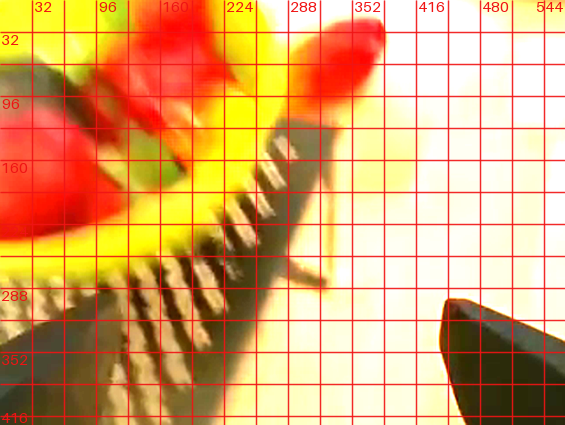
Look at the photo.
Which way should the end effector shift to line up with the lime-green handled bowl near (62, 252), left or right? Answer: left
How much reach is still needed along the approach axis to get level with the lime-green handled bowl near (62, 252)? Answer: approx. 0.050 m
